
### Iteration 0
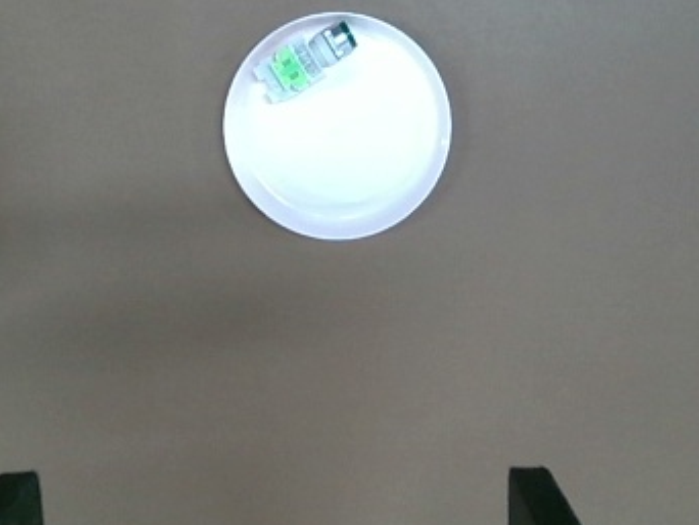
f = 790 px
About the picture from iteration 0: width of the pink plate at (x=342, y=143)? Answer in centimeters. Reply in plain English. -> The real width of the pink plate at (x=342, y=143) is roughly 18.7 cm.

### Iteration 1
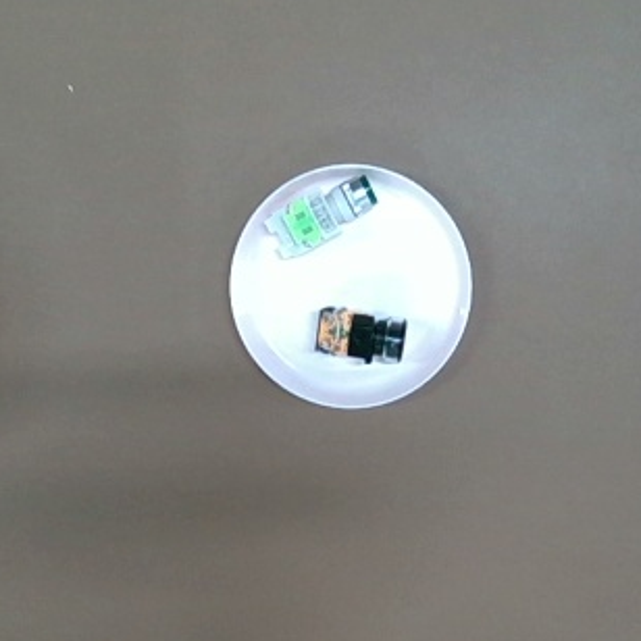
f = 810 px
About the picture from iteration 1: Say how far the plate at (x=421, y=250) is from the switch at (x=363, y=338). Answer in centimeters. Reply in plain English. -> The actual distance between the plate at (x=421, y=250) and the switch at (x=363, y=338) is close to 8.2 cm.
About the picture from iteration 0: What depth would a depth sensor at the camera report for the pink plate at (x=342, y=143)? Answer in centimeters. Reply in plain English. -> From where the picture was taken, the pink plate at (x=342, y=143) is about 66.1 cm away.
